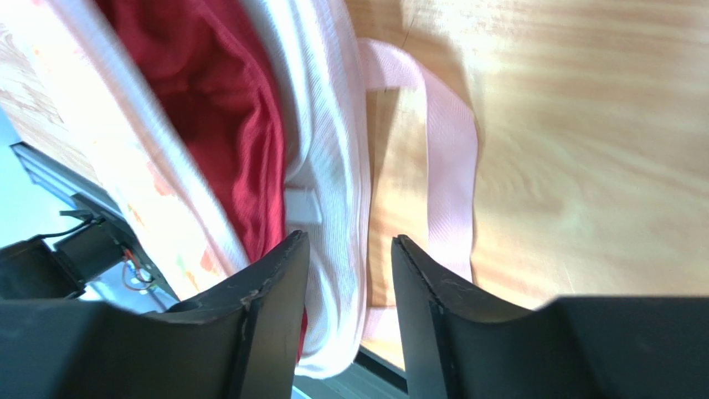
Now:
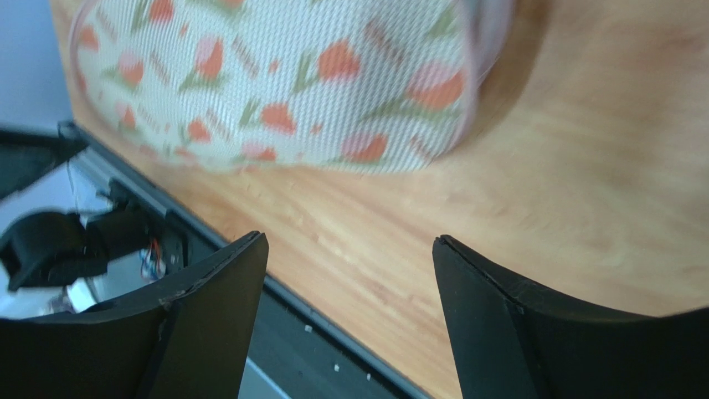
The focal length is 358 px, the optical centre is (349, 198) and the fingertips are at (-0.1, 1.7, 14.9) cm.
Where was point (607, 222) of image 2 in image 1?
[552, 178]
